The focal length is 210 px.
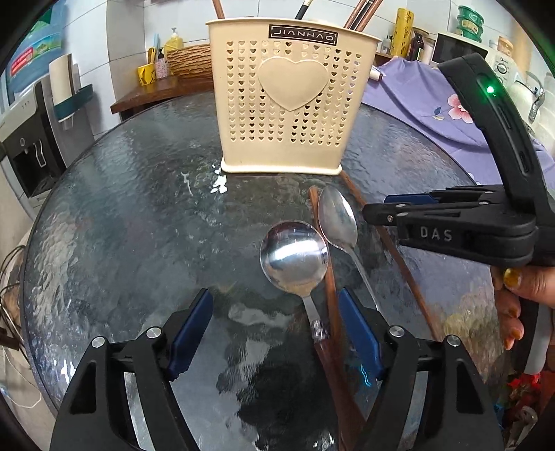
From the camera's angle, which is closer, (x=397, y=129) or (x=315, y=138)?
(x=315, y=138)

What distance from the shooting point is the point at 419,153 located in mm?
309

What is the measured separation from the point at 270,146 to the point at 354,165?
11.5 cm

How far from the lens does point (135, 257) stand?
143mm

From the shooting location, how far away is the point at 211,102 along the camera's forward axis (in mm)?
387

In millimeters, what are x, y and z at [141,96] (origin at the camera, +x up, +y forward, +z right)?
(485, 520, -482)

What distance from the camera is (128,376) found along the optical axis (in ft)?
0.29

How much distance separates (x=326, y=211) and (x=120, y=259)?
0.576 ft

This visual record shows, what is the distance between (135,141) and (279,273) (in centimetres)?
32.8

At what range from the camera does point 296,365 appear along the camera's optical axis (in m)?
0.11

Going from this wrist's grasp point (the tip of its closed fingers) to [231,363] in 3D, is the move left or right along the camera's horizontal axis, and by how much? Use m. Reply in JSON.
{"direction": "left", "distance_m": 0.026}

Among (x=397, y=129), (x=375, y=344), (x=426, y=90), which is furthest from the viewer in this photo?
(x=426, y=90)

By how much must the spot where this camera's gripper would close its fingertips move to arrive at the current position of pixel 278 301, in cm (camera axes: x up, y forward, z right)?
(-0.9, 0.3, 0.1)

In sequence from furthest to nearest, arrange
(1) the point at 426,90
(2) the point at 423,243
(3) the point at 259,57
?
(1) the point at 426,90 → (3) the point at 259,57 → (2) the point at 423,243

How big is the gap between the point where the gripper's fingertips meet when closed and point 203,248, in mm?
65

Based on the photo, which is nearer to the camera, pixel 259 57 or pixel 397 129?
pixel 259 57

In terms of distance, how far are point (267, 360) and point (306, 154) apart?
184mm

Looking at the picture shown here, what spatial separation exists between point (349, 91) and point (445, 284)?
0.19 metres

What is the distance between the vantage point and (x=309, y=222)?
178 millimetres

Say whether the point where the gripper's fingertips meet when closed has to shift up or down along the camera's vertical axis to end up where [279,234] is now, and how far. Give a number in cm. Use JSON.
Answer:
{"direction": "up", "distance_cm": 3.4}

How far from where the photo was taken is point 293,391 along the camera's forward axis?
97 mm

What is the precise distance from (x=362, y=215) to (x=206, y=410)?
19.7 centimetres

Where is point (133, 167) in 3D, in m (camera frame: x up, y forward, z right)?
(0.087, 0.223, -0.189)

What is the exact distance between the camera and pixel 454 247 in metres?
0.07

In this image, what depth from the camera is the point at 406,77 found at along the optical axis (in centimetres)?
64.2

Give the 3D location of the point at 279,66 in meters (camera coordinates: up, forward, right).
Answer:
(0.131, 0.129, 0.002)
